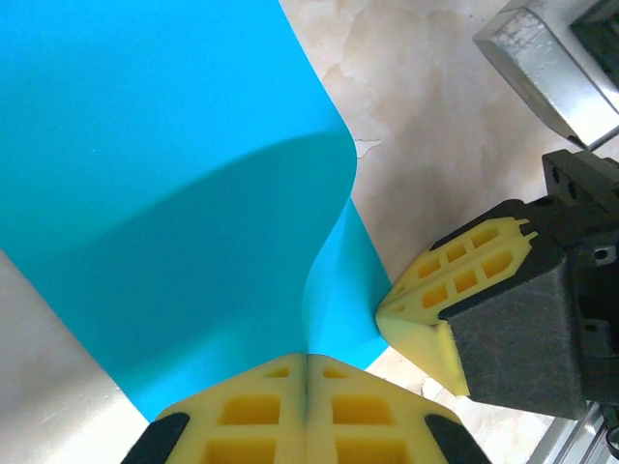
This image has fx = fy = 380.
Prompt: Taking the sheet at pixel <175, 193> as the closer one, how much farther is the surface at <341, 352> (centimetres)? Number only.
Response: 3.5

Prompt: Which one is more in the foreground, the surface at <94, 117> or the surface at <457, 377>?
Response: surface at <94, 117>

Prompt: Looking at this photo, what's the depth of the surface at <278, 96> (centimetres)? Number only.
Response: 12.6

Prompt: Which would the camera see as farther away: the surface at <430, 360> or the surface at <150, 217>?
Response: surface at <430, 360>

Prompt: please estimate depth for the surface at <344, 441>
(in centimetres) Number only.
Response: 5.9

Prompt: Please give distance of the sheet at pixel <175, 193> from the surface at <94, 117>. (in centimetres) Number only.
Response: 2.9

